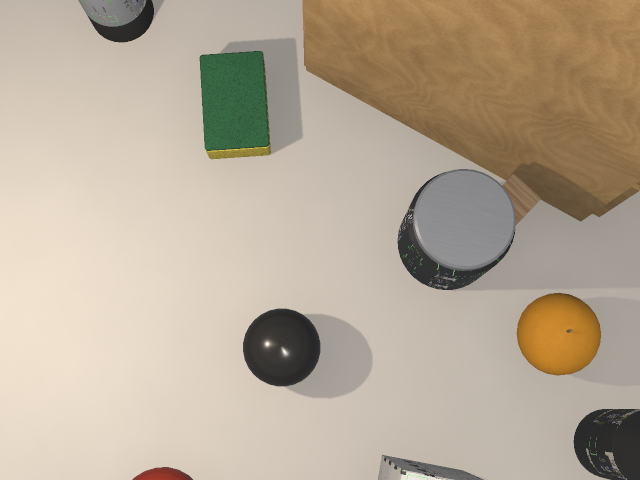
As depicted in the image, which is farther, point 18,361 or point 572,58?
point 18,361

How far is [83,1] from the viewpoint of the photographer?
0.85 meters

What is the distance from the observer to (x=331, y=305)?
0.90 metres

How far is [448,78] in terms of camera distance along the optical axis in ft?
2.50

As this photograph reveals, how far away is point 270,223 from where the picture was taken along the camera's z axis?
0.91 m

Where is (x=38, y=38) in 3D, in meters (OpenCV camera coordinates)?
(-0.264, -0.189, 0.936)

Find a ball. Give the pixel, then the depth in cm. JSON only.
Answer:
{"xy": [281, 347], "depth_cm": 82.4}

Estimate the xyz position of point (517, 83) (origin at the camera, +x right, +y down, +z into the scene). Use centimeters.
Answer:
(13.8, -11.0, 70.1)

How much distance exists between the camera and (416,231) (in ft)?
2.58

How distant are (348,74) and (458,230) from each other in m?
0.19

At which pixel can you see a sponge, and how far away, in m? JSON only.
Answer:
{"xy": [235, 105], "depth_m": 0.888}

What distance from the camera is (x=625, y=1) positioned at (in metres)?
0.53

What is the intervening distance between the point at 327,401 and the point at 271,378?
0.07 meters

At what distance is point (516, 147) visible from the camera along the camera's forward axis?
2.695 feet

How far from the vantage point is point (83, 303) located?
35.29 inches

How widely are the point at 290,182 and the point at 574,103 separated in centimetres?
31.2

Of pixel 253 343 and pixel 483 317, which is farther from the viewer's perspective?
pixel 483 317

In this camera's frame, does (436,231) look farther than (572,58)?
Yes

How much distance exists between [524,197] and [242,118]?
0.26 metres
